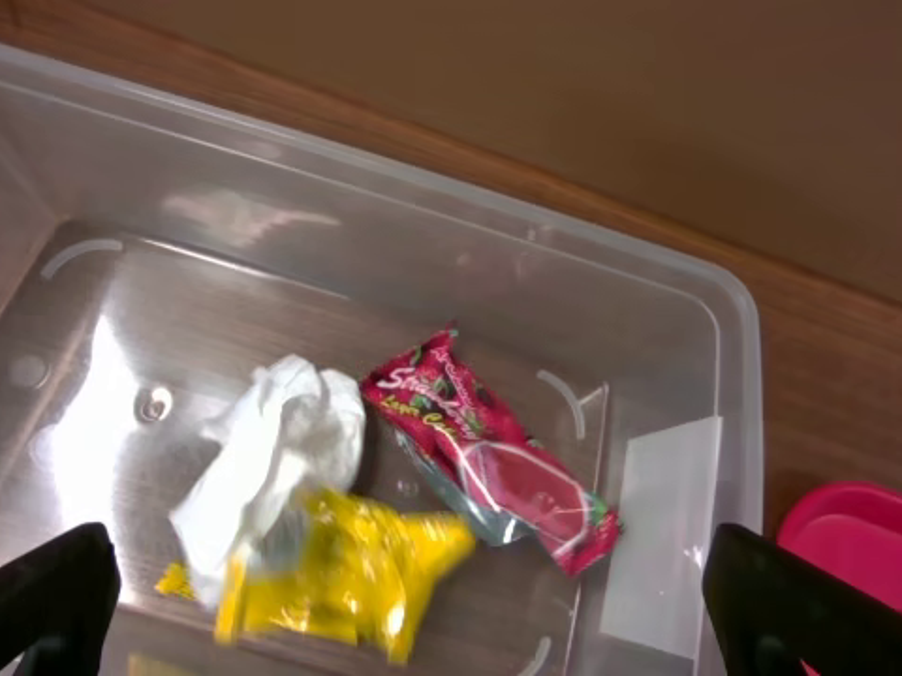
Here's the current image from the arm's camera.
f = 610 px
Q1. By how much, and which way, is the white tissue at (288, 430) off to the side of the gripper? Answer in inches. Return JSON. Count right as positive.
A1. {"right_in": -1.9}

Q2. In a straight line, how far is the red wrapper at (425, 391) from the fingertips? Answer in inches. Return JSON.
A2. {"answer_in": 6.4}

Q3. How much more must the gripper move forward for its fingers to be level with the white tissue? Answer in inches. Return JSON.
A3. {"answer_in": 4.9}

